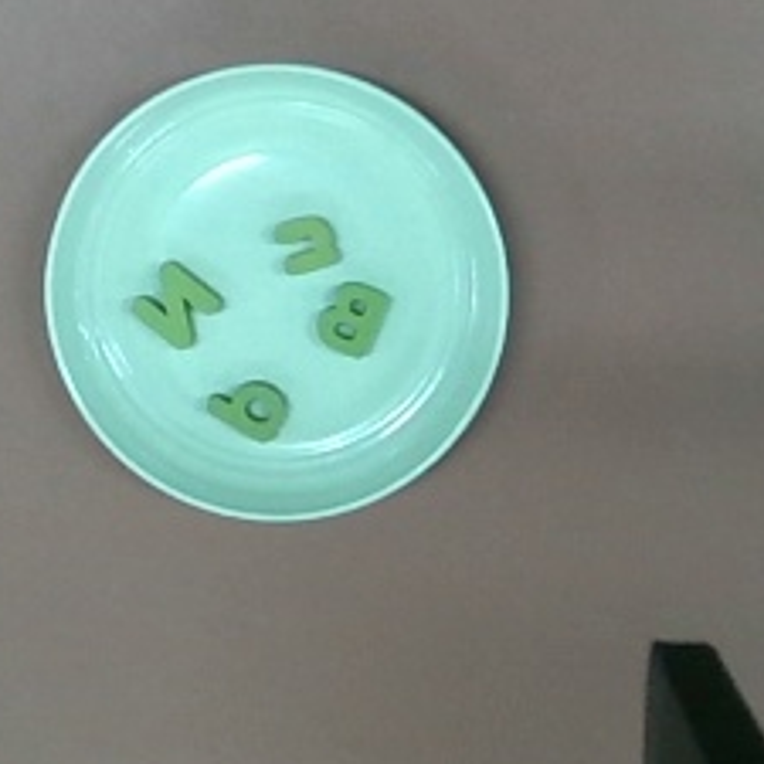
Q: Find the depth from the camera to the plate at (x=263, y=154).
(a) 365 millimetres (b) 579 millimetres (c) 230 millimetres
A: b
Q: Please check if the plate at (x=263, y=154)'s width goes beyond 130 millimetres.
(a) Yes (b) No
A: a
